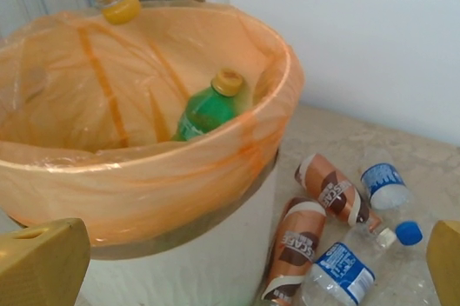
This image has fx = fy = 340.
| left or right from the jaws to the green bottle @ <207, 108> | left |
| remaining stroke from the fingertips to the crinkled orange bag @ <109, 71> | 31 centimeters |
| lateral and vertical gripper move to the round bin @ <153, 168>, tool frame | left: 6 centimeters and down: 4 centimeters |
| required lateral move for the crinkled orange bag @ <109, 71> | left |
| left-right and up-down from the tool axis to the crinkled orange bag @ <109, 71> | left: 18 centimeters and down: 7 centimeters |
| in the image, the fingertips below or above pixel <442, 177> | below |
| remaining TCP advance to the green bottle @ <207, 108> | 28 centimeters |
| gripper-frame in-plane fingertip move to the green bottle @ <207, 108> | left: 6 centimeters and down: 10 centimeters |
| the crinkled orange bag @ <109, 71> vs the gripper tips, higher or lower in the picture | higher |
